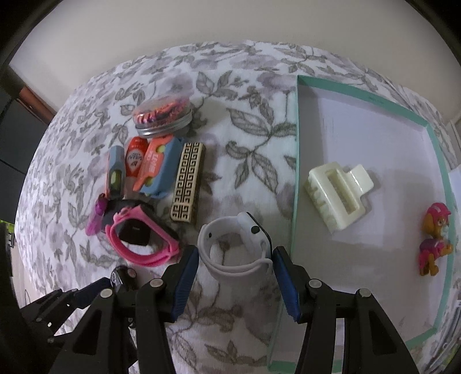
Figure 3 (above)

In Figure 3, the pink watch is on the left.
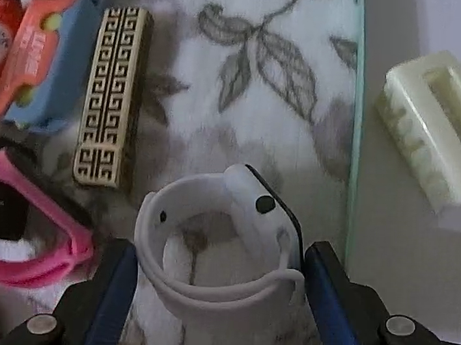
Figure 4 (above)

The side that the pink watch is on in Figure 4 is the left.
